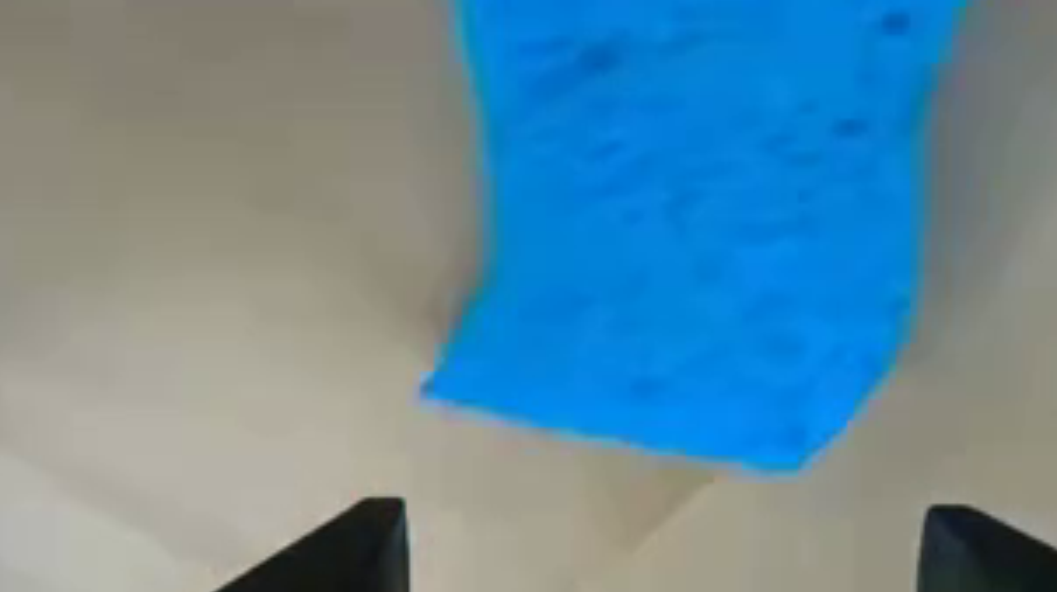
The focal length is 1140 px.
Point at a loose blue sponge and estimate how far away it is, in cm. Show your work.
Pixel: (733, 96)
Endpoints: (458, 16), (930, 145)
Span in pixels = √((930 − 458)² + (145 − 16)²) = 489 px
Actual span ≈ 6.8 cm
Distance = focal length × actual span / span in pixels = 1140 × 6.8 / 489 = 15.9 cm
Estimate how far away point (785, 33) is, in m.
0.15
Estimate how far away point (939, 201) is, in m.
0.18
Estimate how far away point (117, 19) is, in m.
0.17
